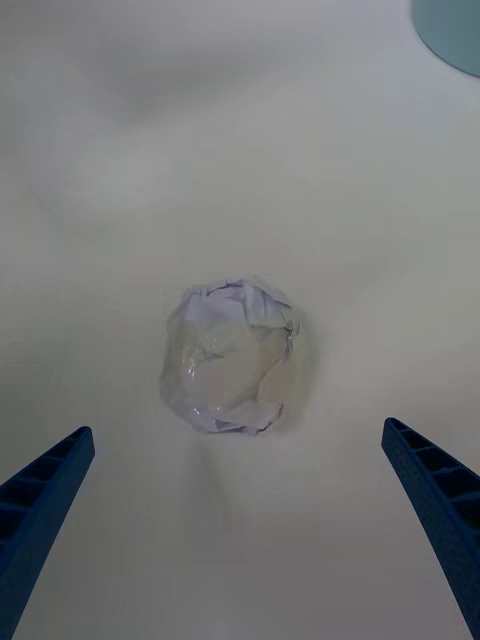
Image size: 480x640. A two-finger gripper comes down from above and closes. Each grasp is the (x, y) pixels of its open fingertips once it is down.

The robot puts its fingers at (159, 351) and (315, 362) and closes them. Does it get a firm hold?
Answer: Yes

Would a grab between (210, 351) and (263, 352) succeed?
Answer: No

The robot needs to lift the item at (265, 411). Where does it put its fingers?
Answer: [[150, 400], [311, 322]]

